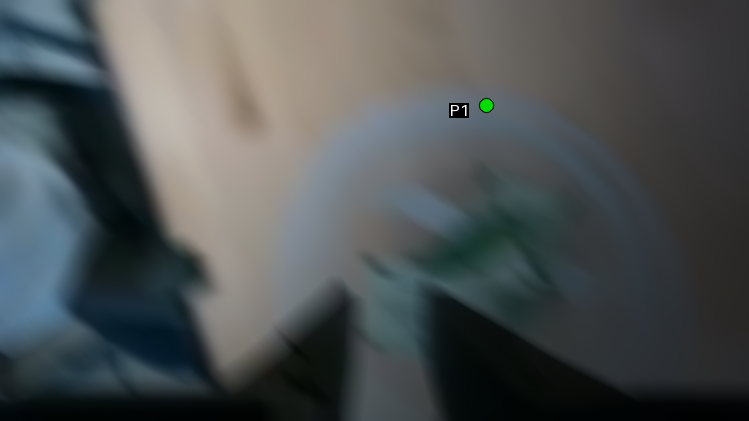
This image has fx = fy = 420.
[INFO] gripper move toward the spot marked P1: right by 3.9 centimeters, up by 4.6 centimeters, forward by 5.7 centimeters
